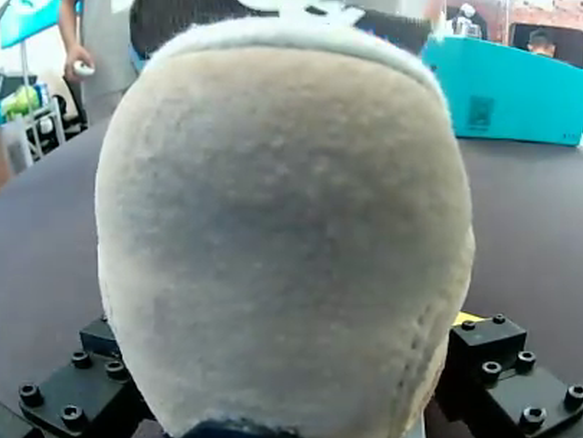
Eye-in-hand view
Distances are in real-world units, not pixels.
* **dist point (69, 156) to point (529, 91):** 0.693 m
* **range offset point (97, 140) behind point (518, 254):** 0.253 m
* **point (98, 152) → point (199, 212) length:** 0.429 m
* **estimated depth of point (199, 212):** 0.043 m
